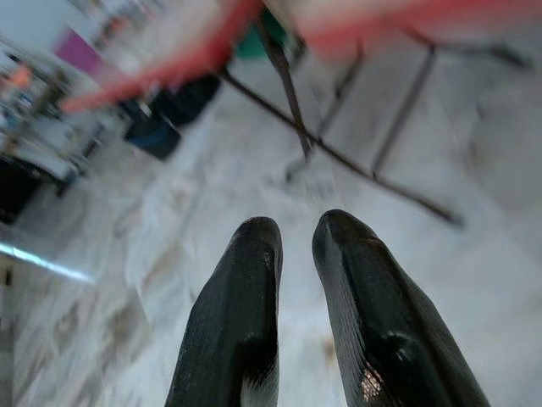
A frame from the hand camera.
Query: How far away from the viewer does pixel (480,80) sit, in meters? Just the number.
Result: 0.975
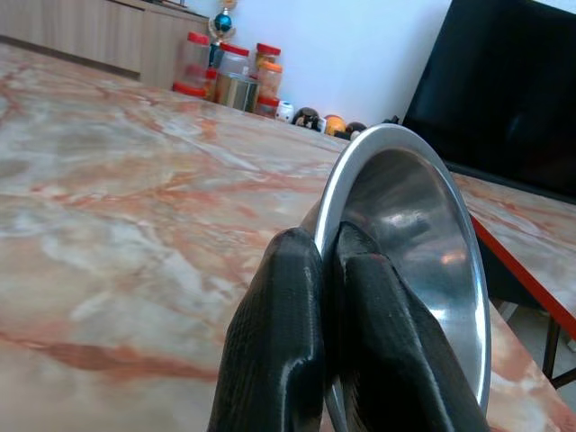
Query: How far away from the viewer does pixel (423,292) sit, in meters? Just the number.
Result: 0.175
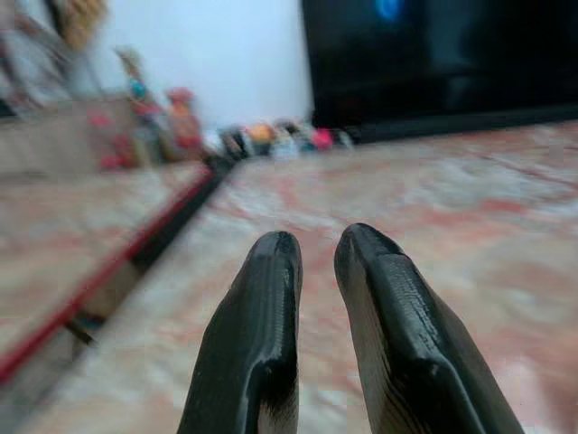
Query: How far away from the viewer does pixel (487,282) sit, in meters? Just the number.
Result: 0.360
